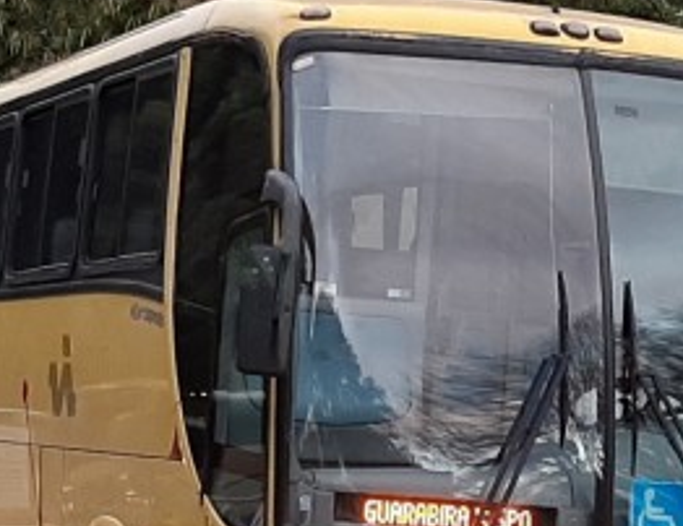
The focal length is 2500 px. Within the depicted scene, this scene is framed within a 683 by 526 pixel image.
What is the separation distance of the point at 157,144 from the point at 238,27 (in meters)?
1.02

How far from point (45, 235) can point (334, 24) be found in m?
3.31

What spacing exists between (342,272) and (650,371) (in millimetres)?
1183

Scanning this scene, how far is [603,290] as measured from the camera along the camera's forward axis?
9.21 meters

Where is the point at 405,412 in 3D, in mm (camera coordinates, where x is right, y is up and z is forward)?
(229, -537, 8965)

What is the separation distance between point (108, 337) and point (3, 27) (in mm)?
12177

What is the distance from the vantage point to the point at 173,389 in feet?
33.6

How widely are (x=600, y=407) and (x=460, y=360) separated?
538 mm

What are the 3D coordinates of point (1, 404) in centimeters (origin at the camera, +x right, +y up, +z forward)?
(-178, -74, 1314)

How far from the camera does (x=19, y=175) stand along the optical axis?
13.2m

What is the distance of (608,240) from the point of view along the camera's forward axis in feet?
30.5

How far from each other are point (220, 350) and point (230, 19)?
1.39m

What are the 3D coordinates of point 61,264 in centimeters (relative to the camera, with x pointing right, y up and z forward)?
(-135, -1, 1211)

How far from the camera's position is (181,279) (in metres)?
10.3

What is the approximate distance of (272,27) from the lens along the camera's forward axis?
9.68 metres

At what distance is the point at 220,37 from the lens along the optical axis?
10.2 m

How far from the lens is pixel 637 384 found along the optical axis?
9101 millimetres

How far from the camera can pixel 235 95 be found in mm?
9951

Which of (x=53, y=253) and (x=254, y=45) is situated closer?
(x=254, y=45)
